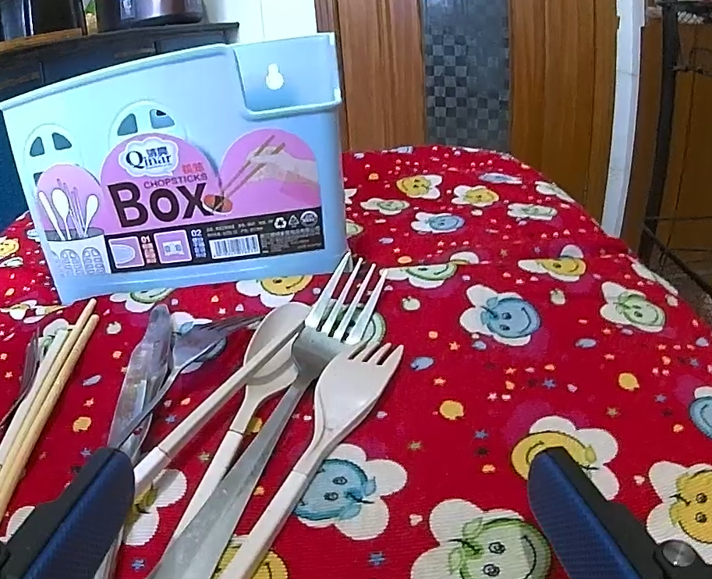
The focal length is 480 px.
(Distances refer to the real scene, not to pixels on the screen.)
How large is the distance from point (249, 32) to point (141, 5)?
0.376 metres

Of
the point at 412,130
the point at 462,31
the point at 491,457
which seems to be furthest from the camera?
the point at 412,130

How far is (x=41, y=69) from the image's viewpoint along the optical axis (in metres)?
0.655

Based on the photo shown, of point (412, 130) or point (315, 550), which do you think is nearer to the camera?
point (315, 550)

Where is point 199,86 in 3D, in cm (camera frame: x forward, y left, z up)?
(20.5, 7.3, 9.8)

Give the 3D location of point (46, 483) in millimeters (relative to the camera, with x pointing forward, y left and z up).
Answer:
(140, 115, -71)

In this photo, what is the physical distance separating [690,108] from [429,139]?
78.6cm

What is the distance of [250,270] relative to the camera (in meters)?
0.256

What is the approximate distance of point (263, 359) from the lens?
191 mm

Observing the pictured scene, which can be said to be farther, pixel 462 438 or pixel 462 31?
pixel 462 31

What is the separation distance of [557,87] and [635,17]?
1.096 ft

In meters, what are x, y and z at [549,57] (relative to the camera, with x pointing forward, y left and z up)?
(1.164, -0.551, 0.659)

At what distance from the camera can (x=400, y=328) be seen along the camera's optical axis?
0.213 metres

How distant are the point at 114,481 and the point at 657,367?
0.199m

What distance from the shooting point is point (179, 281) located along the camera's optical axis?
0.254m

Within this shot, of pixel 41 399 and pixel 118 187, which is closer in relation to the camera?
pixel 41 399

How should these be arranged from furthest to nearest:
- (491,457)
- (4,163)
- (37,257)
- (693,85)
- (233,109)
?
(693,85), (4,163), (37,257), (233,109), (491,457)

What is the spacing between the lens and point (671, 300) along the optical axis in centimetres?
22.3

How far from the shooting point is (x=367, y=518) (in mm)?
130

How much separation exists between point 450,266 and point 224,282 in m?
0.120

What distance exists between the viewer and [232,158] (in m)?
0.225

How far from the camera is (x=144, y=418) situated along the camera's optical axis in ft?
0.539

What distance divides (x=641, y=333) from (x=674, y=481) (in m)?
0.090
